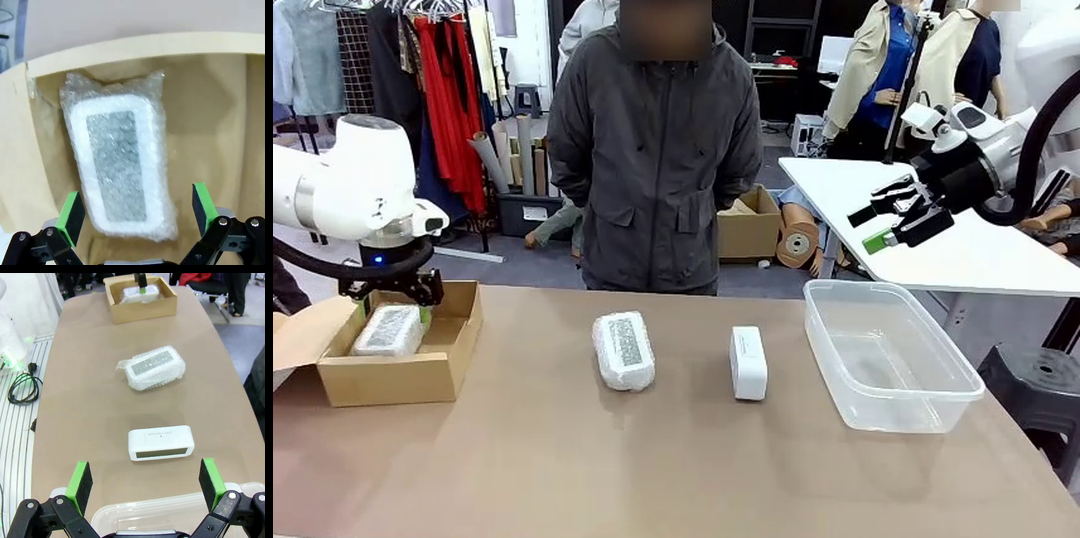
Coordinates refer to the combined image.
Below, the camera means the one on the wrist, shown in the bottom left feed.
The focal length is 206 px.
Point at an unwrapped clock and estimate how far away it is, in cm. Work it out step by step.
Position in the image: (161, 442)
Opposite edges: (128, 445), (192, 440)
Span in the image = sqrt((192 - 128)^2 + (445 - 440)^2) = 64 px
True span: about 13.1 cm
Distance = focal length * true span / span in the image = 206 * 13.1 / 64 = 42.2 cm
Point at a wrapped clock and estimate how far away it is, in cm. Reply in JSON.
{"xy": [153, 367], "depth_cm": 51.8}
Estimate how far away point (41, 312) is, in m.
1.656
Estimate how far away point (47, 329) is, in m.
1.844
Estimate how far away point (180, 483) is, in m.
0.428
